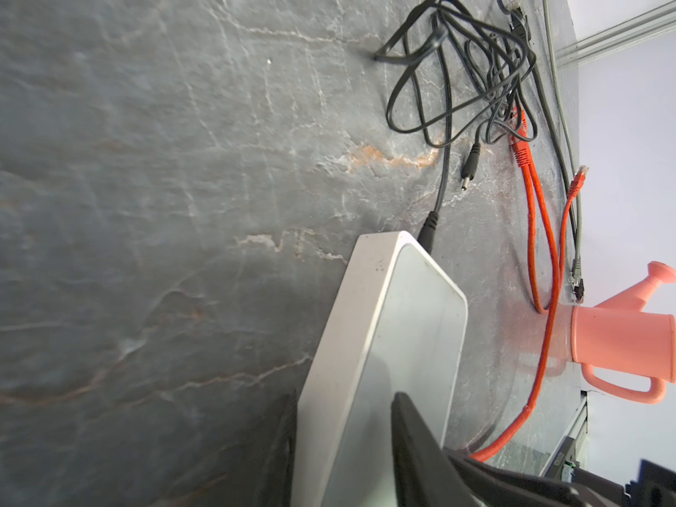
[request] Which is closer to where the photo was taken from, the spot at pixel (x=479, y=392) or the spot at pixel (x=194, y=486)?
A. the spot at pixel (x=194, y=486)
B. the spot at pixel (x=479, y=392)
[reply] A
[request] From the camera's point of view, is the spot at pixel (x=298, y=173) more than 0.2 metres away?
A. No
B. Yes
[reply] A
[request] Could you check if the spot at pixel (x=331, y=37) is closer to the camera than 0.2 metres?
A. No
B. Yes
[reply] B
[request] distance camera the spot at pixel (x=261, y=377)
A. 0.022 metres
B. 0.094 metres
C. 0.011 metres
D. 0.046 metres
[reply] B
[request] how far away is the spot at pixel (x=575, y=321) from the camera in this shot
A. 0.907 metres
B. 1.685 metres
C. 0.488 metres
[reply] C
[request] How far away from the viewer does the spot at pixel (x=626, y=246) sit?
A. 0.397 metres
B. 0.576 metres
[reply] B
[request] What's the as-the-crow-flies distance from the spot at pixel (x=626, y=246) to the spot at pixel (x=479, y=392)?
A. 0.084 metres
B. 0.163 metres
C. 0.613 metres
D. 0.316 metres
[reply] C
